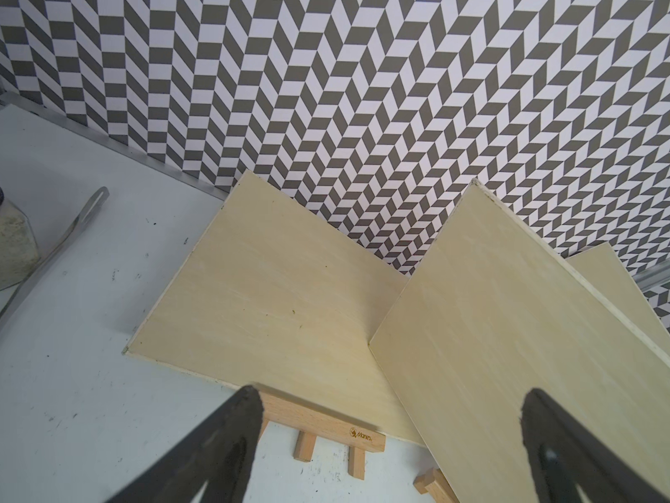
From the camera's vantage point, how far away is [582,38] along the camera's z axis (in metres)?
0.32

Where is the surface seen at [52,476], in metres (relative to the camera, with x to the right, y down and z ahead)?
(-0.252, 0.189, 0.274)

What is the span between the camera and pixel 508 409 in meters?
0.24

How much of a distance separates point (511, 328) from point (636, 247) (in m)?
0.61

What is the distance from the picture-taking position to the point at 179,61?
383mm

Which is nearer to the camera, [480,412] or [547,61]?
[480,412]

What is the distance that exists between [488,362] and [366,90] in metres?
0.35

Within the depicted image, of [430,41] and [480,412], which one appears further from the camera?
[430,41]

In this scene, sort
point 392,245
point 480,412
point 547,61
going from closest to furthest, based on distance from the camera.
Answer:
point 480,412
point 547,61
point 392,245

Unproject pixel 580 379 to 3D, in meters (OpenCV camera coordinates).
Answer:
(0.191, 0.093, 0.199)

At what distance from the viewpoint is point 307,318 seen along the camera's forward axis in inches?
14.52

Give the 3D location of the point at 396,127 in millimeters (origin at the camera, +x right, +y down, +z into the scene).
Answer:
(95, -174, 419)

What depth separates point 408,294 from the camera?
32.3 cm

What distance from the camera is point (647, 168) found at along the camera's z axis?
1.392 ft

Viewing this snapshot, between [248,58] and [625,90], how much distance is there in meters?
0.51

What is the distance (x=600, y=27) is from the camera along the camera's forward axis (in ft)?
1.01

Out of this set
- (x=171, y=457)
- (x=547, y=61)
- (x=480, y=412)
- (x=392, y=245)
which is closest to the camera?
(x=171, y=457)

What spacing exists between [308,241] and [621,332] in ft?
1.19

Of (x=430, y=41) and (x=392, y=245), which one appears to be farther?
(x=392, y=245)

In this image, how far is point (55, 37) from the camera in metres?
0.38

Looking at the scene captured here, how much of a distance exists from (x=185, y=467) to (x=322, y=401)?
285 mm

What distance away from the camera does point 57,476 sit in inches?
10.83

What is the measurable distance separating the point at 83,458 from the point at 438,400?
0.35 metres
